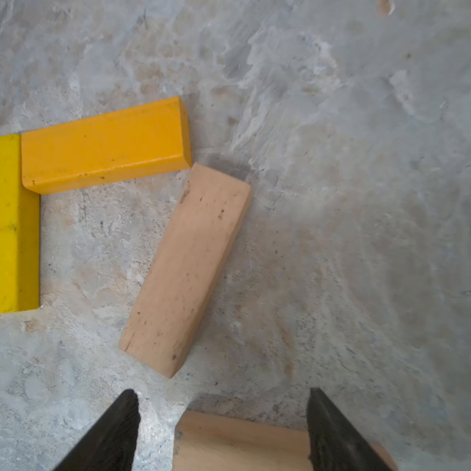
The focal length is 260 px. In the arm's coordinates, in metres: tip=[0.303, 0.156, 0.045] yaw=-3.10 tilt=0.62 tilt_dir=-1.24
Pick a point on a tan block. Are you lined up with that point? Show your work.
Tan block: at (241, 442)
Going straight down, the gripper lands at: (235, 369)
Offset right in the image: about 0.005 m
Offset up in the image: about -0.024 m
Image right, in the arm's axes = (cos(yaw), sin(yaw)) = (cos(-3.10), sin(-3.10)) = (-0.999, -0.042)
Image up, in the arm's axes = (-sin(yaw), cos(yaw)) = (0.042, -0.999)
Move = offset right * image right + offset up * image up = 0.005 * (-0.999, -0.042) + (-0.024) * (0.042, -0.999) = (-0.006, 0.024) m
Goal = tip + move = (0.303, 0.156) + (-0.006, 0.024) = (0.297, 0.180) m
Distance to move = sqrt((-0.006)^2 + 0.024^2) = 0.025 m
Lined up (within 0.02 m)? 0.025 >= 0.02, so no
